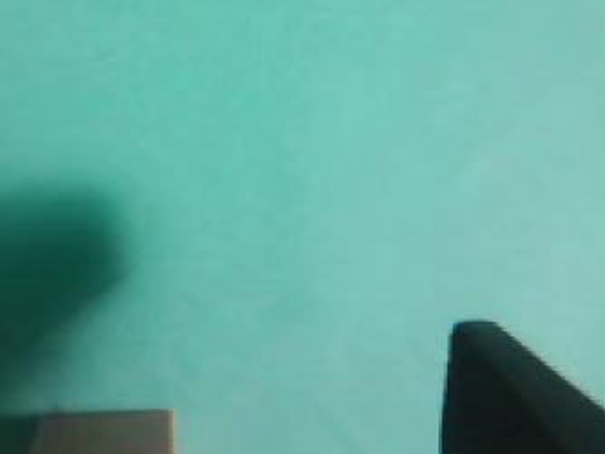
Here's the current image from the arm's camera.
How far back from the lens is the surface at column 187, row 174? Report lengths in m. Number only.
0.207
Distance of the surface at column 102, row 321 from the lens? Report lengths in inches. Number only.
8.3
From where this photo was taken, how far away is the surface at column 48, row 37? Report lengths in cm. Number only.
19.4
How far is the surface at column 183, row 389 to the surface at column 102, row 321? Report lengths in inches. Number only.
1.0
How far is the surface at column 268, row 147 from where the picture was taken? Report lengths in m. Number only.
0.208
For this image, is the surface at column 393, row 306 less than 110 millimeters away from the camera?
nope
